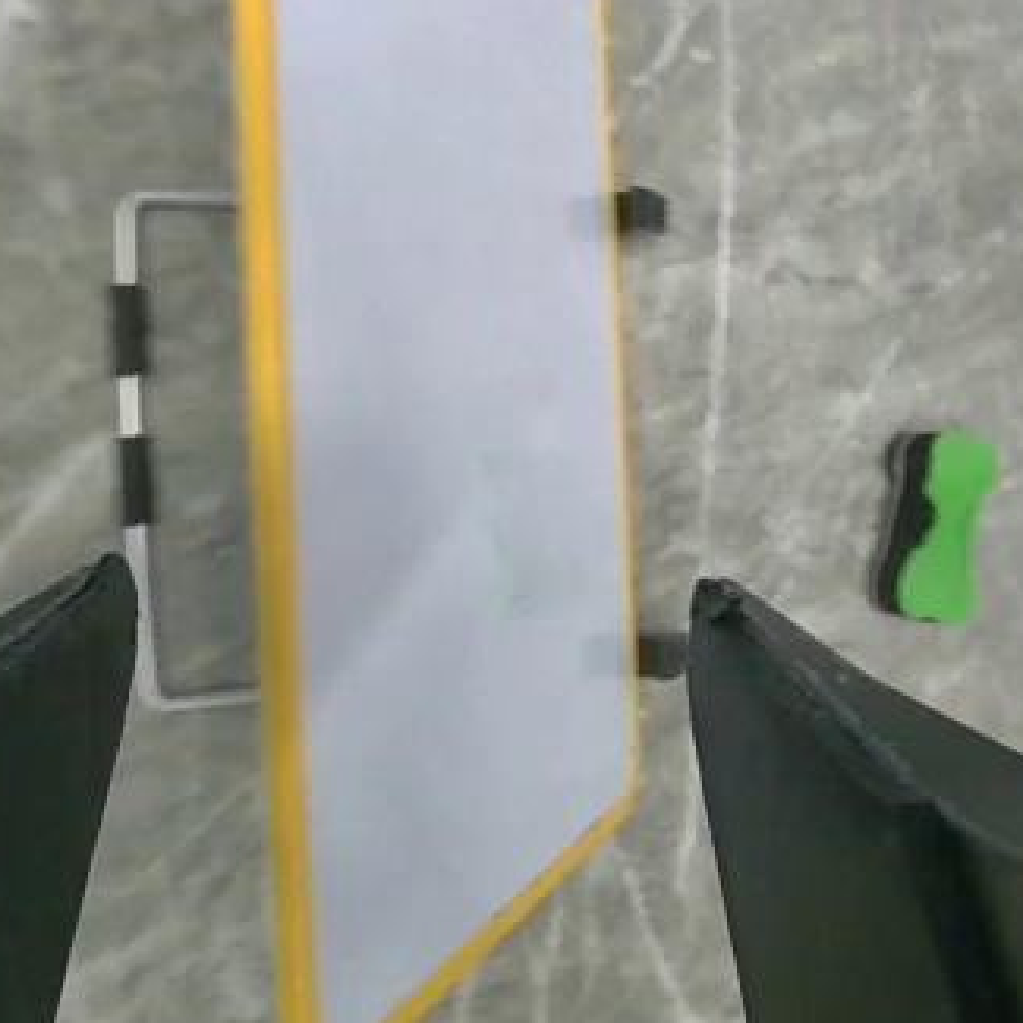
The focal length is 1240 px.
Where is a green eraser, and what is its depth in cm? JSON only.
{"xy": [942, 473], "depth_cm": 46.2}
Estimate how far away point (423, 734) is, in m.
0.262
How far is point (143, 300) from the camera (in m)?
0.365
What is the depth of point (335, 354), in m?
0.237
